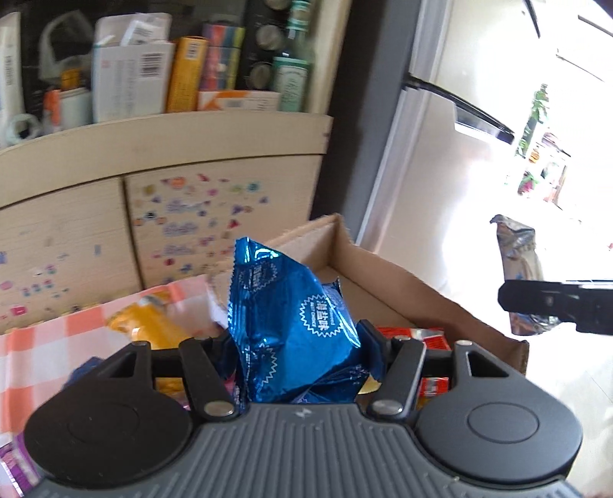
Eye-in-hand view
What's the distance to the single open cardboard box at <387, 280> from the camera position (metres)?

The depth is 0.34 metres.

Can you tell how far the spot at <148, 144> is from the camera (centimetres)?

Maybe 24 centimetres.

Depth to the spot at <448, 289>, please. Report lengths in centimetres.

The depth is 90 centimetres.

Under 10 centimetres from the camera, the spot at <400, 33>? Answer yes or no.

no

